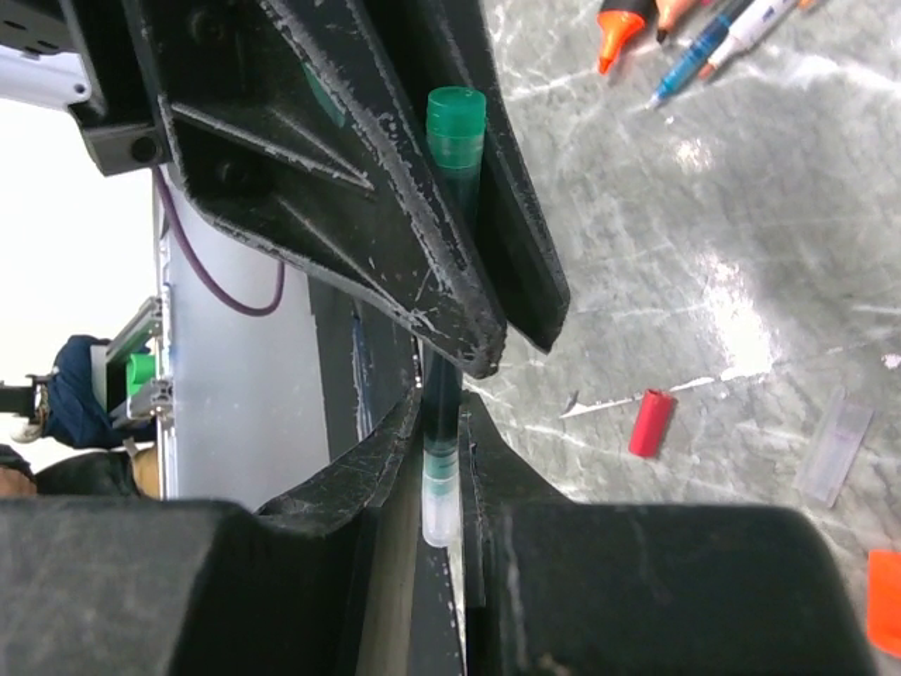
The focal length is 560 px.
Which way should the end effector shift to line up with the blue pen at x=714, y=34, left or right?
right
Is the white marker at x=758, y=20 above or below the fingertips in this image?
above
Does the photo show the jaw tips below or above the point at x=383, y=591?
above
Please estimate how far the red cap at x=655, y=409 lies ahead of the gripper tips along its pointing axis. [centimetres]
5.6 cm
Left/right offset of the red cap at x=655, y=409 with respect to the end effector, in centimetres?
right by 9.4 cm
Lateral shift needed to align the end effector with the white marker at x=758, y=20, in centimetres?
right by 13.0 cm
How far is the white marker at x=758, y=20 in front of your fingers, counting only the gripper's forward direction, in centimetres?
17.0 cm
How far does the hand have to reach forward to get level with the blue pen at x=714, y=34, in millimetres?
180 mm
